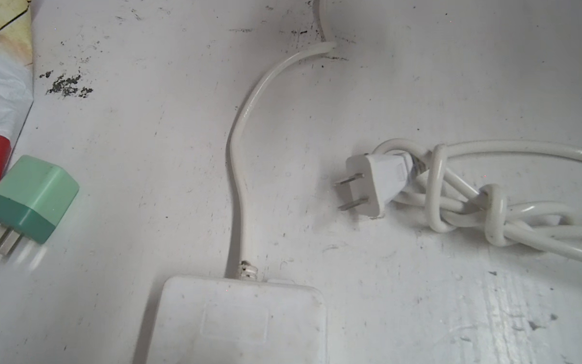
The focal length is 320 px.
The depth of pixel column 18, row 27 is 25.8 cm.
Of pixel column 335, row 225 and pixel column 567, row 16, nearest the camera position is pixel column 335, row 225.
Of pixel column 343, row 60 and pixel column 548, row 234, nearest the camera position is pixel column 548, row 234.
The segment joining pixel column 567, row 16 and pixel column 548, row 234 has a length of 17.1 cm.
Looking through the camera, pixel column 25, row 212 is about 17.2 cm away.
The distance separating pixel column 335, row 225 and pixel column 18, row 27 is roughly 31.1 cm.
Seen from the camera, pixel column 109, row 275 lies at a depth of 17.9 cm.
